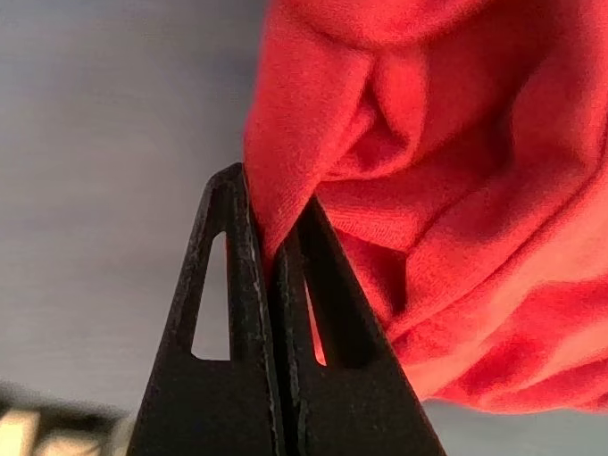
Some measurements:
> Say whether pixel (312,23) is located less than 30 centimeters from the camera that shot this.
Yes
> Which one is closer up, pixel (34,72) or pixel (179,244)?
pixel (34,72)
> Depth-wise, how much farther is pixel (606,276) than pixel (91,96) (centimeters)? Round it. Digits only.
4
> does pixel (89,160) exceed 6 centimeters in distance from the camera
Yes
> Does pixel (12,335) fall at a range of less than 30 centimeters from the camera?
Yes
